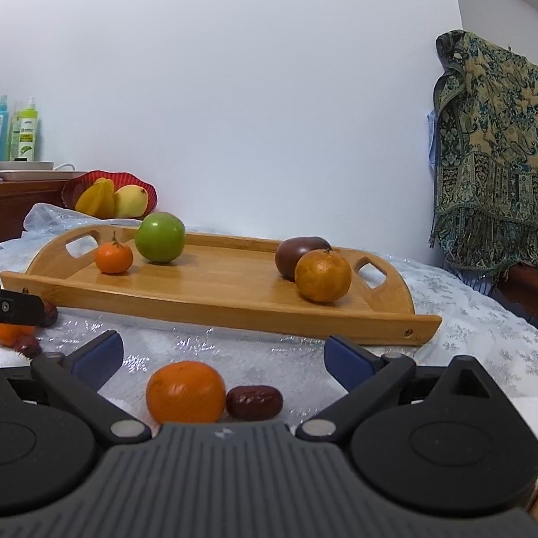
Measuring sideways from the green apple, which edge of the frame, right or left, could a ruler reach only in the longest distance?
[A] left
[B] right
[B] right
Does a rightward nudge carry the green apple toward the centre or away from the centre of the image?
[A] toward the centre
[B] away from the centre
[A] toward the centre
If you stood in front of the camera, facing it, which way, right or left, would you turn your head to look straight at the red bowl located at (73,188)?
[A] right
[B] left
[A] right
